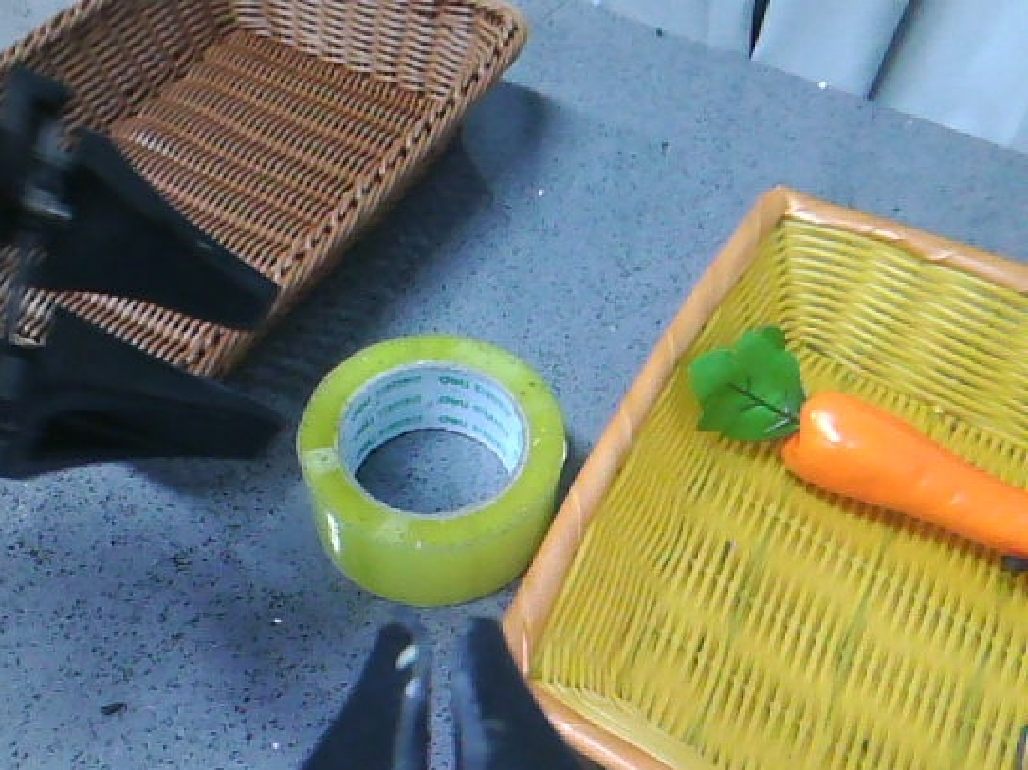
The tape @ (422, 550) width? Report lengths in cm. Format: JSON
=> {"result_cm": 10.7}
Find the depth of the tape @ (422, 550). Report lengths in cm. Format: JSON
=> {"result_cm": 35.3}
